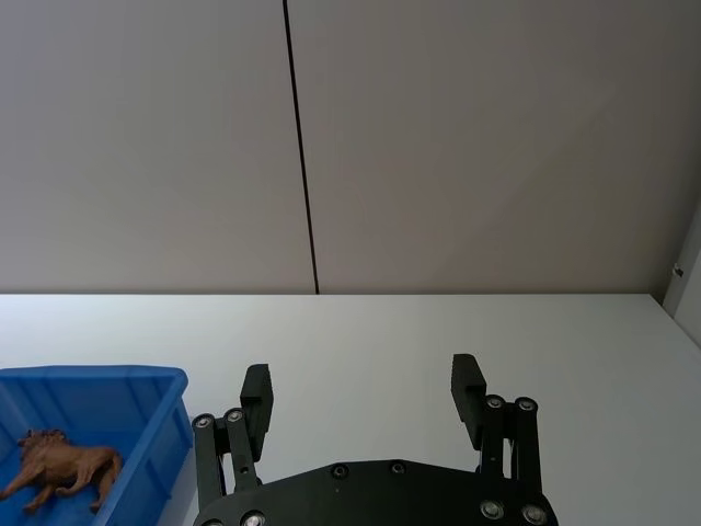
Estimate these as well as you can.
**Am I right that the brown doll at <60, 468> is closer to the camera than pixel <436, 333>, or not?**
Yes

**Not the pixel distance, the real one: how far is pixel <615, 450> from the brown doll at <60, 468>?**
445 millimeters

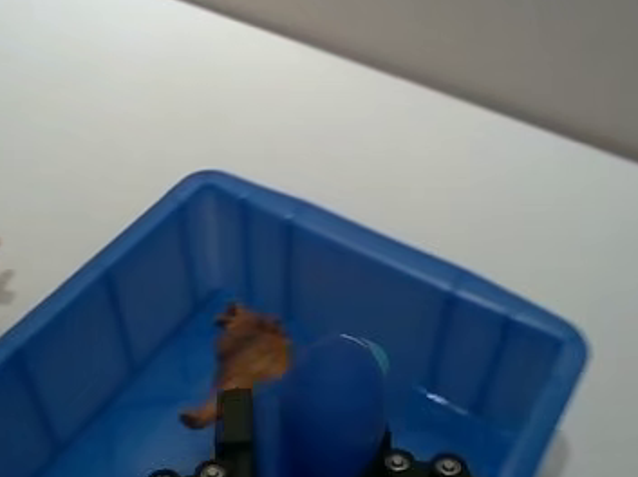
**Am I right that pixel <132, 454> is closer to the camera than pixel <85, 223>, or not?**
Yes

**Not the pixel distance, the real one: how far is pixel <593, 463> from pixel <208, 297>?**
187 millimeters

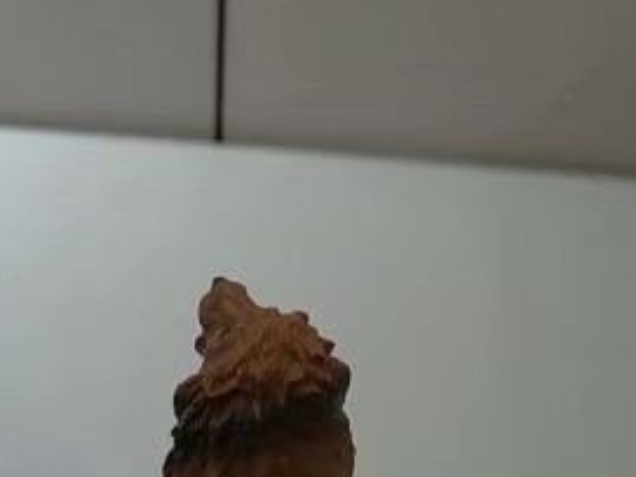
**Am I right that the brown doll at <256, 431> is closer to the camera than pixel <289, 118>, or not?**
Yes

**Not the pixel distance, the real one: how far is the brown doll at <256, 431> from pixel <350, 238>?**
277 millimeters

